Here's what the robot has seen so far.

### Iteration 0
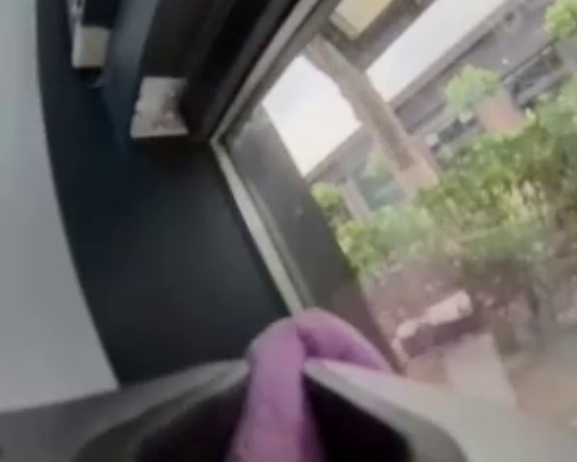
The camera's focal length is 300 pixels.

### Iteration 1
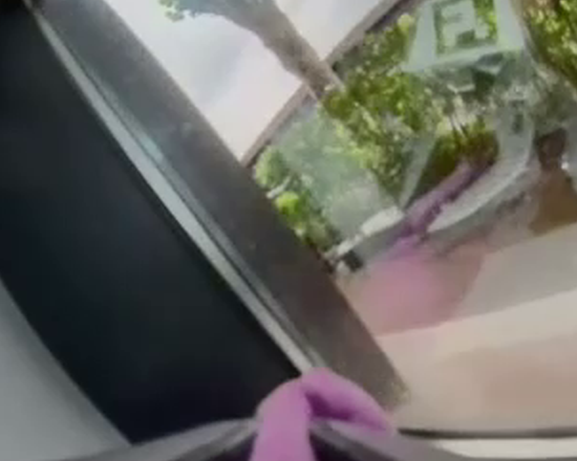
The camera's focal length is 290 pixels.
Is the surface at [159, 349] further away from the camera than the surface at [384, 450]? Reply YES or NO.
YES.
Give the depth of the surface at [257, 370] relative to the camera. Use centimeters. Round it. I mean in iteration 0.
10 centimeters.
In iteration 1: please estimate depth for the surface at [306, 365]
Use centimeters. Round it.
22 centimeters.
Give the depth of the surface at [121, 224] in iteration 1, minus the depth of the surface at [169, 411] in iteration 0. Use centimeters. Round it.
13 centimeters.
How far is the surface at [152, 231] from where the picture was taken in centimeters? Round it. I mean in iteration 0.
17 centimeters.
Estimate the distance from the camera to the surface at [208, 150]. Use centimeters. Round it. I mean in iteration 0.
21 centimeters.
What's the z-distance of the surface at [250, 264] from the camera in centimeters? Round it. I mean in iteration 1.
24 centimeters.
